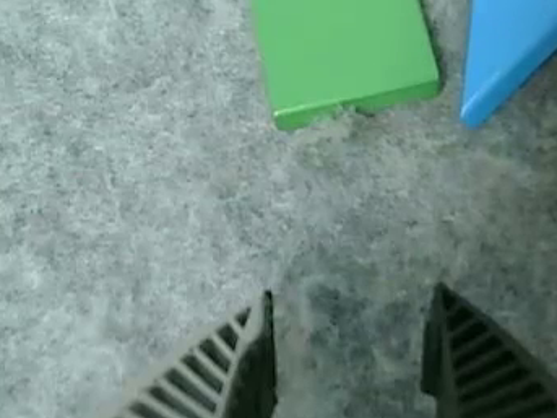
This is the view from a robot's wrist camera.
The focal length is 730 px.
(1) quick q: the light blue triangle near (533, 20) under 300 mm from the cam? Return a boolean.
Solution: true
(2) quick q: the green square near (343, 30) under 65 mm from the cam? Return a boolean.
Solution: false
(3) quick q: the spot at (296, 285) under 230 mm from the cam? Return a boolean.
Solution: true
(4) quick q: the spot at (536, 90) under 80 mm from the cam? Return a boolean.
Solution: false
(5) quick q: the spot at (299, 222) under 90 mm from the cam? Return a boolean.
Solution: false
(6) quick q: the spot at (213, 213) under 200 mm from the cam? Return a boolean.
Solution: true
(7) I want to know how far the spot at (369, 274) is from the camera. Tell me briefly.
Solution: 151 mm.
